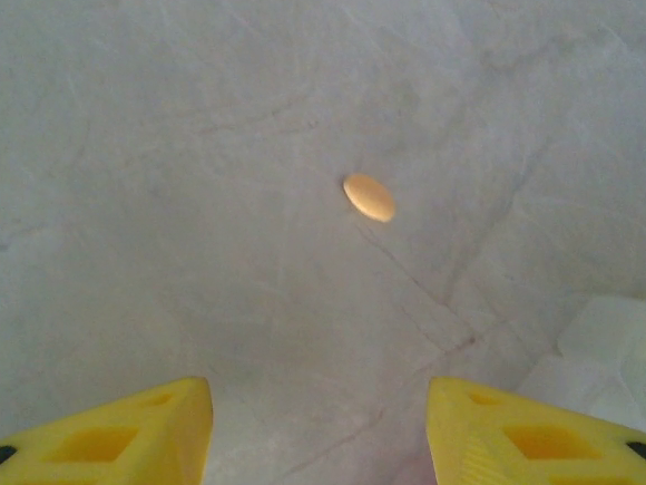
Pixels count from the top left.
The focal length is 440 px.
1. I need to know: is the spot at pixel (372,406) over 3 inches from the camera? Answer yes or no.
Yes
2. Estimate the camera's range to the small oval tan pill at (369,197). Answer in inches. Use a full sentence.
From where the picture was taken, the small oval tan pill at (369,197) is about 4.5 inches away.
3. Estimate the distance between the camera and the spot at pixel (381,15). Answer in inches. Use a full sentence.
The range from the camera to the spot at pixel (381,15) is 4.5 inches.
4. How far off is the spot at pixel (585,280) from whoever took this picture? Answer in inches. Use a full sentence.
The depth at the spot at pixel (585,280) is 6.0 inches.
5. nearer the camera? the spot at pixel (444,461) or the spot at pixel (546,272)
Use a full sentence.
For the spot at pixel (444,461) versus the spot at pixel (546,272), closer to the camera is the spot at pixel (444,461).
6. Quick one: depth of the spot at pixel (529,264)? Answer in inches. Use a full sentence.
The spot at pixel (529,264) has a depth from the camera of 5.6 inches.
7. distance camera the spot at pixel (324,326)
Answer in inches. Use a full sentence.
In this image, the depth of the spot at pixel (324,326) is roughly 4.5 inches.
